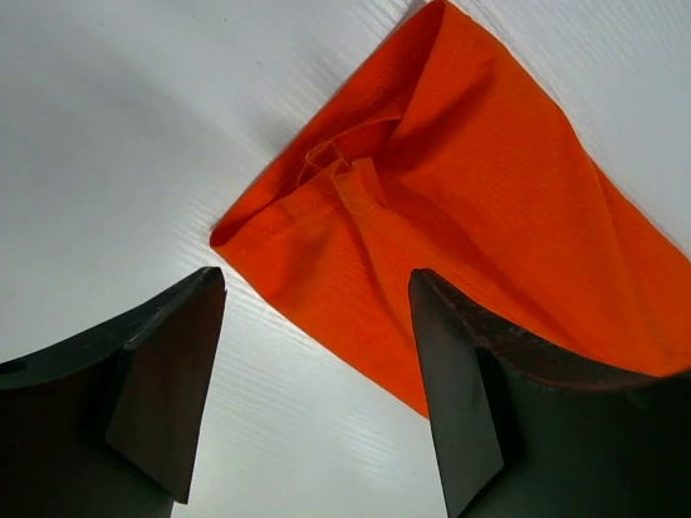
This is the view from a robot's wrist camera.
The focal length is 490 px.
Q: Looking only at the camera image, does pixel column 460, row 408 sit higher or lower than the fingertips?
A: Pixel column 460, row 408 is lower in the camera image.
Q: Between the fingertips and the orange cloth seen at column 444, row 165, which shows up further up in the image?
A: In the image, the orange cloth seen at column 444, row 165 appears further up.
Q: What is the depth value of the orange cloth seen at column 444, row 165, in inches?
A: Approximately 10.1 in.
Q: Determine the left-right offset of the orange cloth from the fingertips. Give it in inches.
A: About 2.5 in to the right, I think.
